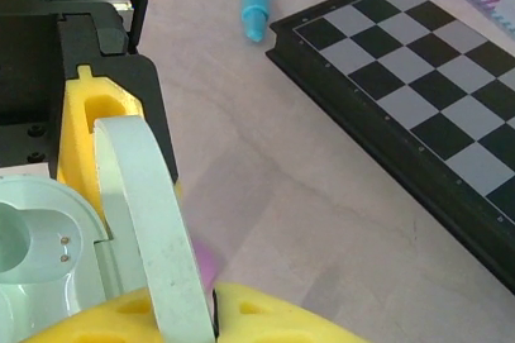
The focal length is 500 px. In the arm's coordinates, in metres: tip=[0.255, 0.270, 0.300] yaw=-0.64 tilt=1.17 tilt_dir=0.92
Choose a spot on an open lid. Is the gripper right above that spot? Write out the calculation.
Open lid: pixel (147, 224)
Where the gripper would land: (193, 311)
Gap right in the image ≈ -0.008 m
Gap up in the image ≈ 0.003 m
Image right, in the arm's axes = (cos(yaw), sin(yaw)) = (cos(-0.64), sin(-0.64)) = (0.802, -0.597)
Image up, in the arm's axes = (-sin(yaw), cos(yaw)) = (0.597, 0.802)
Move = gap right × image right + gap up × image up = -0.008 × (0.802, -0.597) + 0.003 × (0.597, 0.802) = (-0.005, 0.007) m
Goal = tip + move = (0.255, 0.270) + (-0.005, 0.007) = (0.250, 0.277) m
Distance to move = √((-0.005)² + 0.007²) = 0.009 m
Lined up (within 0.02 m)? 0.009 < 0.02, so yes
